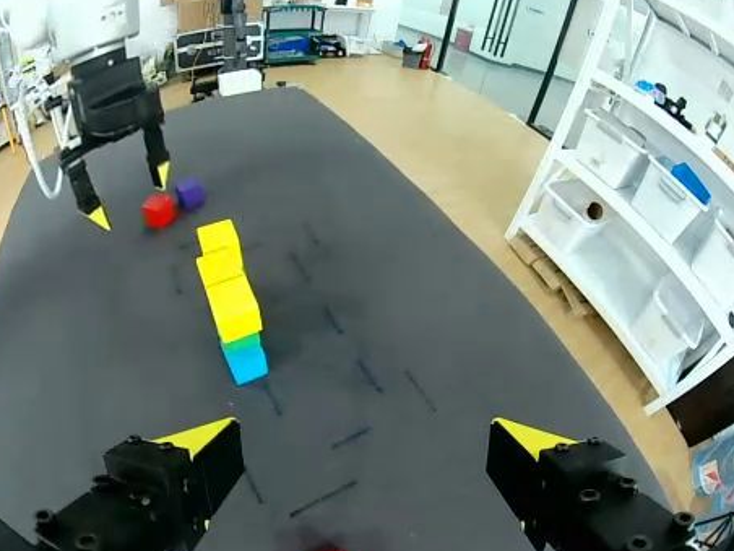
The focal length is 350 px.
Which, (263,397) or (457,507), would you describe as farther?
(263,397)

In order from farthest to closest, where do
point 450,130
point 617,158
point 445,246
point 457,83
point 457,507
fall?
1. point 457,83
2. point 450,130
3. point 617,158
4. point 445,246
5. point 457,507

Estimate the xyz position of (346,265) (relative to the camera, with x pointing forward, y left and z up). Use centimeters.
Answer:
(37.3, 2.2, 1.1)

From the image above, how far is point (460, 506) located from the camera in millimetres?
220

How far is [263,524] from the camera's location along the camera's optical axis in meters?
0.194

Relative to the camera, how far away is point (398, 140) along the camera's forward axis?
7.002 feet

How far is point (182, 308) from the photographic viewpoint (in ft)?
1.012

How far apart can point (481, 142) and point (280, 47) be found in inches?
85.50

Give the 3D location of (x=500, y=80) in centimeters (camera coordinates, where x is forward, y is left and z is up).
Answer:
(296.6, -135.7, 206.2)

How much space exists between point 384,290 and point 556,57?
316.1cm

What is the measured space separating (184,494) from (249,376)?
0.218 metres

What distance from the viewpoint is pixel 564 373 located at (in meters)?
0.315

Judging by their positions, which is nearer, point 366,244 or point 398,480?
point 398,480

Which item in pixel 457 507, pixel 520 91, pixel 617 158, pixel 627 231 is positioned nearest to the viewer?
pixel 457 507

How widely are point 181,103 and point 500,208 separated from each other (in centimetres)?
257.2

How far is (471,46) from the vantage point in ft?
9.794

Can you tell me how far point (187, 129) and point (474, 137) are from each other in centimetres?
230.9

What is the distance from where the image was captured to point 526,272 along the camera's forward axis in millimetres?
1506

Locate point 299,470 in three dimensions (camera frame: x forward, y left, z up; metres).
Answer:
(0.228, 0.053, -0.147)

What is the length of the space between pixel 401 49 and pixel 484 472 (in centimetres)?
426.9

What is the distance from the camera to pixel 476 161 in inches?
84.11

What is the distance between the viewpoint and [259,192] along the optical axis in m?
0.442

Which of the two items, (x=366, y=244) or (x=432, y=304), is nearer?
(x=432, y=304)
